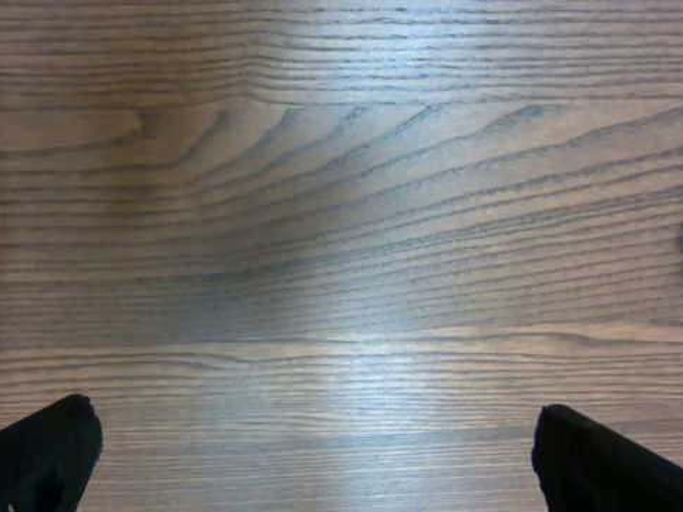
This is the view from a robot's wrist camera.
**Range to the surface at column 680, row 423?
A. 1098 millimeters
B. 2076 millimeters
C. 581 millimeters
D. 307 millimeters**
D

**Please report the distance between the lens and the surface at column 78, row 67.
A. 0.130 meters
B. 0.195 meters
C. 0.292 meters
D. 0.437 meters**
B

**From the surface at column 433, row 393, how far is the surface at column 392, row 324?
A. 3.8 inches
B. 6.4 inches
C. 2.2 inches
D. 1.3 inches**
C

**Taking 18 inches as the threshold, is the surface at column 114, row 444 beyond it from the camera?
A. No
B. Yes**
A

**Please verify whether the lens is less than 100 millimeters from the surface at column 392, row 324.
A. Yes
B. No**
B

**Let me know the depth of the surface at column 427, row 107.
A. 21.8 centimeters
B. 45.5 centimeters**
A

